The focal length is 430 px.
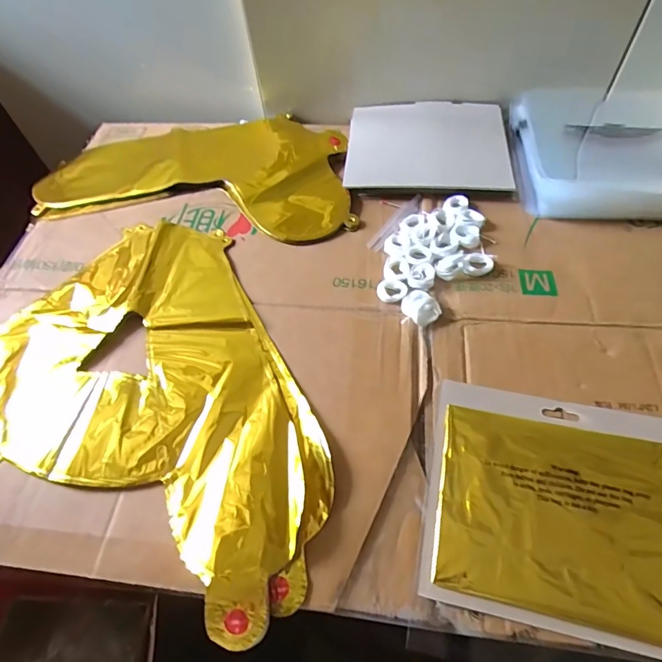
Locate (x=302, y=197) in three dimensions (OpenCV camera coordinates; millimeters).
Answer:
(-34, -159, 518)

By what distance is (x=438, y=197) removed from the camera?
0.512m

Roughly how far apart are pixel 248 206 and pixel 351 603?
0.420 m

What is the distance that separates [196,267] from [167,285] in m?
0.038

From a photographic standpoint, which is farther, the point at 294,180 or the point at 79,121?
the point at 79,121

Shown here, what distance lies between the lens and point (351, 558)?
0.312 meters

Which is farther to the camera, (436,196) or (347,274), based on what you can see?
(436,196)

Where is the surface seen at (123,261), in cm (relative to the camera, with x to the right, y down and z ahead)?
(-23.5, -7.9, 49.4)

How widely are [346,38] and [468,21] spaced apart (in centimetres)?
17.9

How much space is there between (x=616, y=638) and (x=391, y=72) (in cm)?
70.5

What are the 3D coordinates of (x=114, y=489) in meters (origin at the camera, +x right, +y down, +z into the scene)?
(-0.173, 0.127, 0.349)

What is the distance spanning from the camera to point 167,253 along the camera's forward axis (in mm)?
481

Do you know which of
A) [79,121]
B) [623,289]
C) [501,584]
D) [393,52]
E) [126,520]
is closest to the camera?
[501,584]

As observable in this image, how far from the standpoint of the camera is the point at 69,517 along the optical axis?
0.339m

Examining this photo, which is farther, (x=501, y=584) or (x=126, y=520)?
(x=126, y=520)

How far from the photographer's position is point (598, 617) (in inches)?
11.07

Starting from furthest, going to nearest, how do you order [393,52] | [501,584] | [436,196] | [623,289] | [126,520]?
[393,52]
[436,196]
[623,289]
[126,520]
[501,584]

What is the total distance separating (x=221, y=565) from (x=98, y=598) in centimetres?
50.4

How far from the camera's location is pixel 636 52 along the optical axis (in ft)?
1.965

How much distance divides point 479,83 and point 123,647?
3.396 feet

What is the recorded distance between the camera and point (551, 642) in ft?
0.928

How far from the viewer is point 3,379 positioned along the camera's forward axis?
410 millimetres

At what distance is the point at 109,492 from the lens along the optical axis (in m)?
0.348
